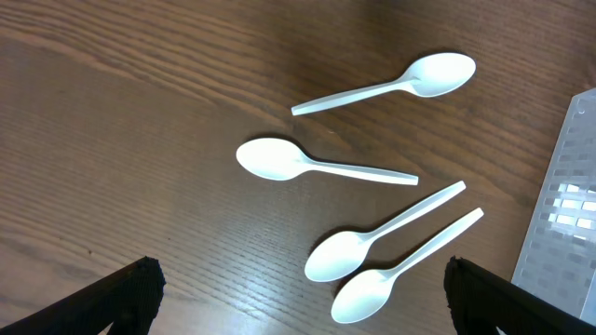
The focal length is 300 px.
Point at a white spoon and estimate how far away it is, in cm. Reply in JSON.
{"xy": [272, 157], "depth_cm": 27.7}
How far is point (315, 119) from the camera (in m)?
0.287
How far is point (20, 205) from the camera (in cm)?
29.4
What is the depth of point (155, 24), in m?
0.292
